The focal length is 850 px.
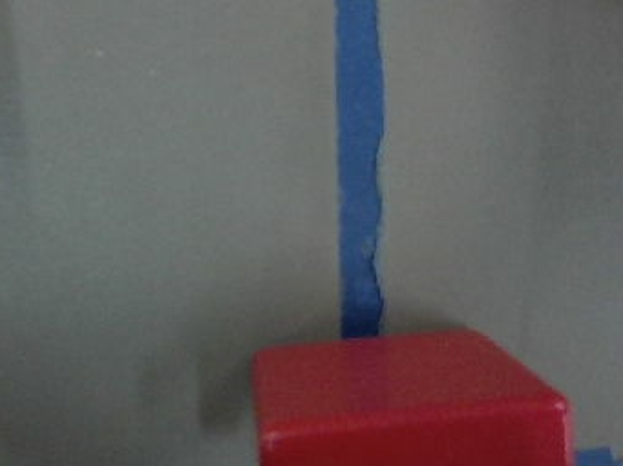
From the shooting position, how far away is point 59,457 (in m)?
0.17

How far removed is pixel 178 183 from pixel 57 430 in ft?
0.18

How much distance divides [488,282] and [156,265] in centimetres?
6.9

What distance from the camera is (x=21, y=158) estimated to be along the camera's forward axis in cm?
16.6

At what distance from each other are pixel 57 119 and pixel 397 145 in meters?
0.07

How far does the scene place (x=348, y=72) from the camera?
171 mm

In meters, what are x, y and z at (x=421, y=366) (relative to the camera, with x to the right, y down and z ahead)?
(0.020, 0.024, 0.155)

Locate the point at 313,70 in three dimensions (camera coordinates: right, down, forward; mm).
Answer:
(0, -33, 170)

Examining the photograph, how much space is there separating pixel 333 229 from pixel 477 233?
30mm

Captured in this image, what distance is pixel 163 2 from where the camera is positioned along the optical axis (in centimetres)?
16.5

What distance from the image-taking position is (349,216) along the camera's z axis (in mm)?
174

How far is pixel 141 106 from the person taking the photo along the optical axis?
168 millimetres

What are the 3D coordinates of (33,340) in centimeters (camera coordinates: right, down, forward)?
(-5.6, 2.2, 17.1)

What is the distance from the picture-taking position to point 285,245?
0.17 metres

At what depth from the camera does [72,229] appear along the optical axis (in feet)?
0.56

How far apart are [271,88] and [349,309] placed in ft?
0.16

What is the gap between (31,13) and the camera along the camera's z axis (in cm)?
16.3

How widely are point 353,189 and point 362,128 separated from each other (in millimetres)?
12
